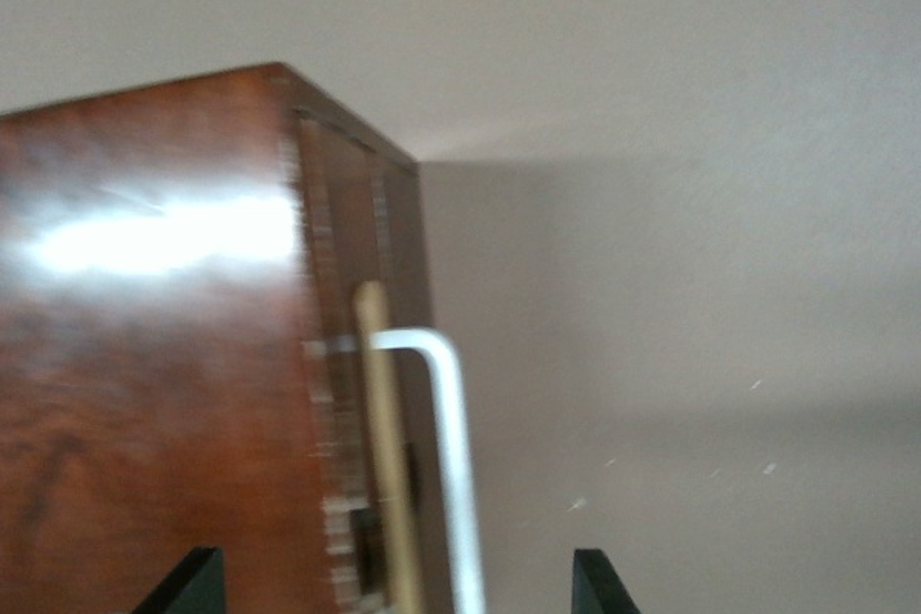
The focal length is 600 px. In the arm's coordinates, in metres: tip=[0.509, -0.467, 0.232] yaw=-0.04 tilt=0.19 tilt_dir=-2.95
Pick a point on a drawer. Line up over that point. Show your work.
Drawer: at (375, 439)
Spot straight below the gripper: (449, 473)
Error right in the image ≈ -0.029 m
Error up in the image ≈ 0.018 m
Image right, in the arm's axes = (cos(yaw), sin(yaw)) = (cos(-0.04), sin(-0.04)) = (0.999, -0.040)
Image up, in the arm's axes = (-sin(yaw), cos(yaw)) = (0.040, 0.999)
Move = error right × image right + error up × image up = -0.029 × (0.999, -0.040) + 0.018 × (0.040, 0.999) = (-0.028, 0.019) m
Target = tip + move = (0.509, -0.467) + (-0.028, 0.019) = (0.481, -0.448) m
Distance to move = √((-0.028)² + 0.019²) = 0.034 m
Lined up before moving (within 0.02 m)? 0.034 ≥ 0.02, so no
